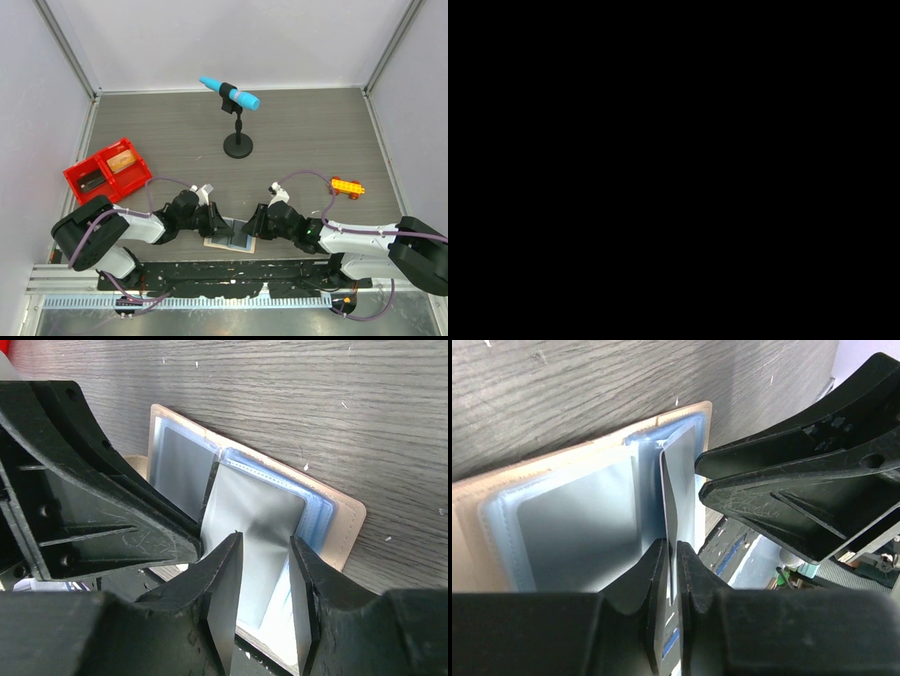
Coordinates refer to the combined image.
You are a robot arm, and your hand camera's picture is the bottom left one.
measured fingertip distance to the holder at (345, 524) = 4.1 centimetres.
